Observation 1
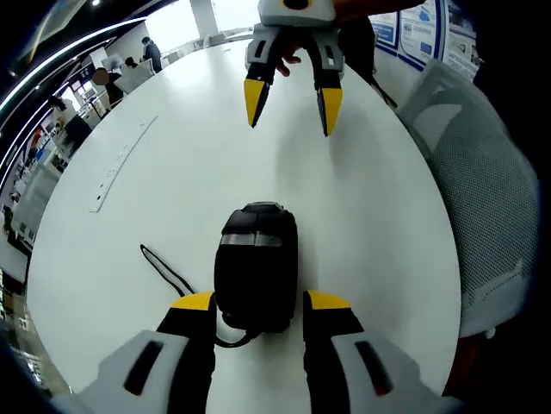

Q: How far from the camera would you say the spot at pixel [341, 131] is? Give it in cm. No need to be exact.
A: 24
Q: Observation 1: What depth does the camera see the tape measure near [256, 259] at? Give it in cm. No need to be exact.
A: 8
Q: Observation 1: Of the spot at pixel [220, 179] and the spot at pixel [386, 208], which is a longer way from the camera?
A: spot at pixel [220, 179]
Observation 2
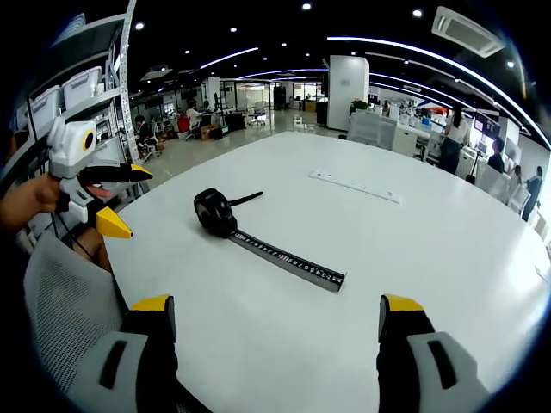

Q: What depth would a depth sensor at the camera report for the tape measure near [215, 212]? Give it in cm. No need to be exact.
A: 31
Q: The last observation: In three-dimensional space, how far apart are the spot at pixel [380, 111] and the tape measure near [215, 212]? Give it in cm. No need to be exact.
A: 551
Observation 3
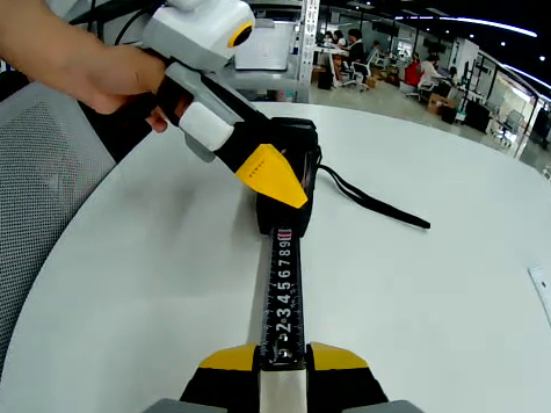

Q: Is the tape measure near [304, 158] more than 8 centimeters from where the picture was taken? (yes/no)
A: Yes.
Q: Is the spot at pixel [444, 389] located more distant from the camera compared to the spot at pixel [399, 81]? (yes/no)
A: No.
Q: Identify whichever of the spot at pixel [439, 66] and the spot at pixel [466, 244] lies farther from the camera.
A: spot at pixel [439, 66]
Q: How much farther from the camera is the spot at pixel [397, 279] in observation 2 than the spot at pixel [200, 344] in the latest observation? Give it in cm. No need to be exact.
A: 11
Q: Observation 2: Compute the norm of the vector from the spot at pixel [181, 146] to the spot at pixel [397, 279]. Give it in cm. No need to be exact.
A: 500
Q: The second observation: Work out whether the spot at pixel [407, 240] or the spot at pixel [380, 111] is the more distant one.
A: spot at pixel [380, 111]
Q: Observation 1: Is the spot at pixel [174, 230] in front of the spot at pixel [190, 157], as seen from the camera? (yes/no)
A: Yes.
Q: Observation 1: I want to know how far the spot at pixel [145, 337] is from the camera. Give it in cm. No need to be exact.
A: 5
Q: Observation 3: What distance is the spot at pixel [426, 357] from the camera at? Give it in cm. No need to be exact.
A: 12
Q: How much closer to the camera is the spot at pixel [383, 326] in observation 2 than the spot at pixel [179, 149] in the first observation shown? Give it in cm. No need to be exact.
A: 19
